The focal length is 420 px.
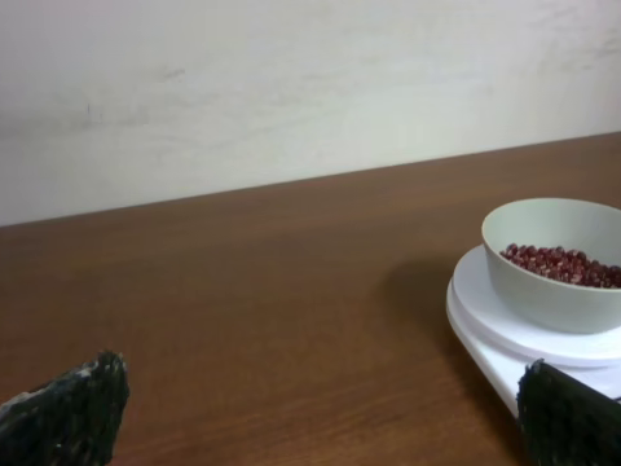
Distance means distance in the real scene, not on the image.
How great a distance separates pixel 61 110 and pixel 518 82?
25.31 inches

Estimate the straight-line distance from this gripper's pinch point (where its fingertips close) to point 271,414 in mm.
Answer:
215

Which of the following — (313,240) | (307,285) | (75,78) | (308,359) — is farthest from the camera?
(75,78)

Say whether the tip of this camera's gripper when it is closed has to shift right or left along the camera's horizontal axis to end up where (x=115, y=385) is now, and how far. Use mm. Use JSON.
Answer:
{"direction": "left", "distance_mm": 46}

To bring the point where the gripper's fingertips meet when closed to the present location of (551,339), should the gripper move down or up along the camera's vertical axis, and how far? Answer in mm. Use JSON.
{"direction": "down", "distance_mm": 36}

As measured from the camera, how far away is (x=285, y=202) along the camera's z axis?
0.575 m

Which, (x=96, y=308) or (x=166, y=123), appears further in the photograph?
(x=166, y=123)

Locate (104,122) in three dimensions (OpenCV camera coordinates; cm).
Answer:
(-26.9, -14.5, 56.1)

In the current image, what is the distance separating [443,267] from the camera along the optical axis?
1.344 feet

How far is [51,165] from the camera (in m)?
0.574

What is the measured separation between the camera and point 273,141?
608 millimetres

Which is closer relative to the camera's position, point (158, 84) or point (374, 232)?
point (374, 232)

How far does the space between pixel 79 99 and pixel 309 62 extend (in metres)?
0.298

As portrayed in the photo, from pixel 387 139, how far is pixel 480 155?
158mm

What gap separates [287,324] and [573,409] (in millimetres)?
301

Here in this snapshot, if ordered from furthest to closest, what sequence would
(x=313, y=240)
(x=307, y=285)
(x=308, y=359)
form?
(x=313, y=240)
(x=307, y=285)
(x=308, y=359)

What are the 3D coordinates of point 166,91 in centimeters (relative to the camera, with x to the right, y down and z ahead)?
(-18.7, -18.4, 55.6)

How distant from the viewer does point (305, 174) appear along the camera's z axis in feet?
2.097

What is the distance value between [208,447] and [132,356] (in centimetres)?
11.7

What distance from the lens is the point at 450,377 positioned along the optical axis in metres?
0.297

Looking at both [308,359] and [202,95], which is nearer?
[308,359]

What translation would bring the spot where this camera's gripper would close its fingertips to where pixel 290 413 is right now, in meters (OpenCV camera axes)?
(-0.017, 0.089, 0.192)

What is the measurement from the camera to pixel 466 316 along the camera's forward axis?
304 mm

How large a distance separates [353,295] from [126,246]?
28.8 centimetres

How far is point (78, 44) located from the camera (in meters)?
0.516

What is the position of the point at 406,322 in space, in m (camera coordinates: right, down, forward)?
(0.081, 0.076, 0.349)

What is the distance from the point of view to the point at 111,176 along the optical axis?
594mm
